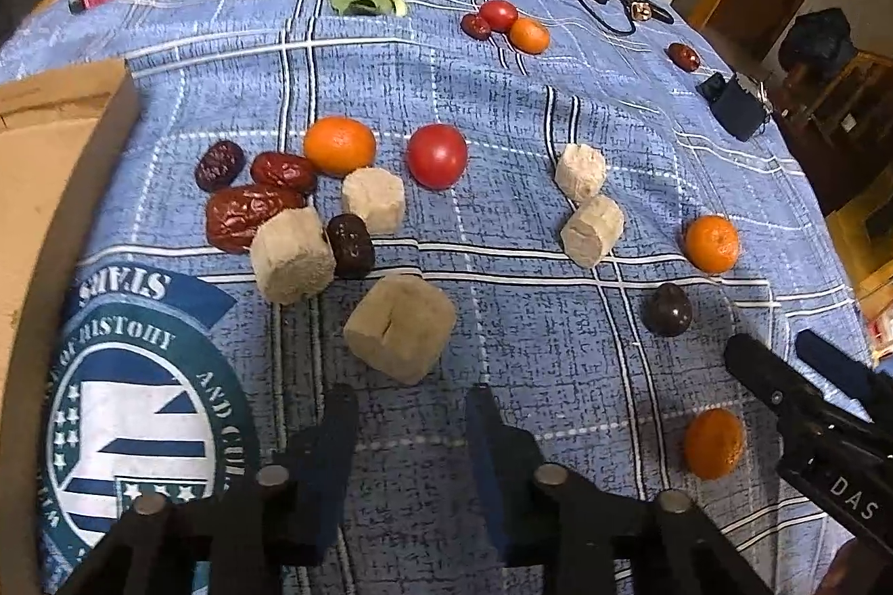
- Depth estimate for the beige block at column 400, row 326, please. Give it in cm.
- 13.5 cm.
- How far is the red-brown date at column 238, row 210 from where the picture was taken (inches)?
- 6.0 in.
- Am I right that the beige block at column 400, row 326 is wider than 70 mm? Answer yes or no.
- No.
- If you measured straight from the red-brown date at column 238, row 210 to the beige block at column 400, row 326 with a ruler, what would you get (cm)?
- 7.9 cm.
